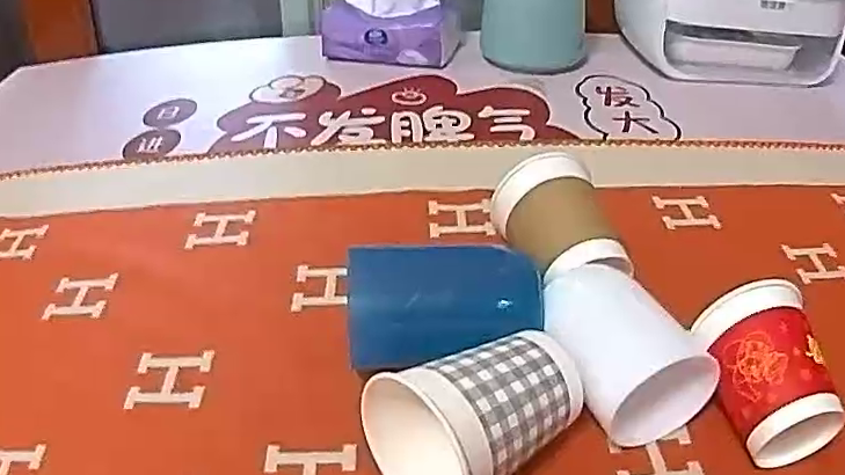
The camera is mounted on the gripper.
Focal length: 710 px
Turning the camera which way, right or left, would succeed in moving the white cup near <646, 375> toward the centre of the frame?
Right
Turn the image a quarter turn anticlockwise: which of the brown cup near <548, 213> or the red cup near <780, 401> is then nearer the right-hand edge?
The red cup
Is the blue cup near <420, 302> the wrong answer to 'which is more to the right in this image, the blue cup near <420, 302> or the red cup near <780, 401>?'
Yes
In a coordinate system for this image where y increases upward, would the white cup near <646, 375> get a lower y value than the brown cup near <548, 213>?
Yes
Which would be the incorrect pick if the instruction was 'take the one on the left in this view', the red cup near <780, 401> or the blue cup near <420, 302>?
The red cup
